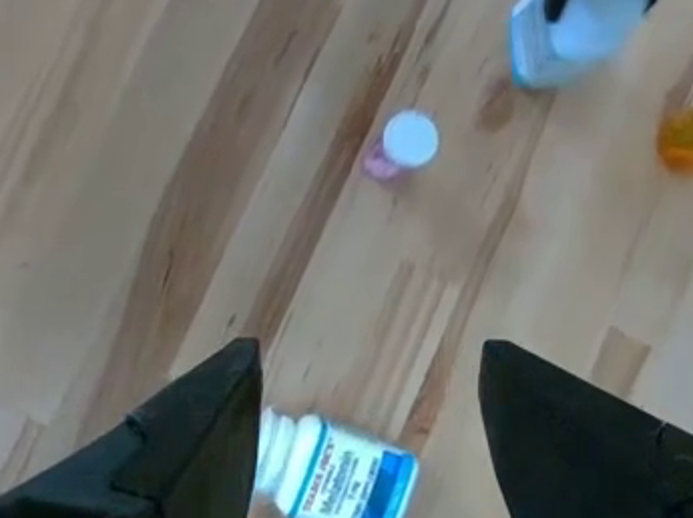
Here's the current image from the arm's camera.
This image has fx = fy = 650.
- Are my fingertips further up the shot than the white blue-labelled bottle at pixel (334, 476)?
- Yes.
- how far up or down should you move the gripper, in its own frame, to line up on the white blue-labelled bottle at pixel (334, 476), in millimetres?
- 156mm down.
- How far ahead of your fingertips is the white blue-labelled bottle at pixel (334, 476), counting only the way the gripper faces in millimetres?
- 170mm.
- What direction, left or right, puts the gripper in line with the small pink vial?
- Right.
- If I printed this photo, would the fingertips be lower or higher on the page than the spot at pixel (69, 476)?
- Higher.
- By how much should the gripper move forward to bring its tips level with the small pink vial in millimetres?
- 217mm.
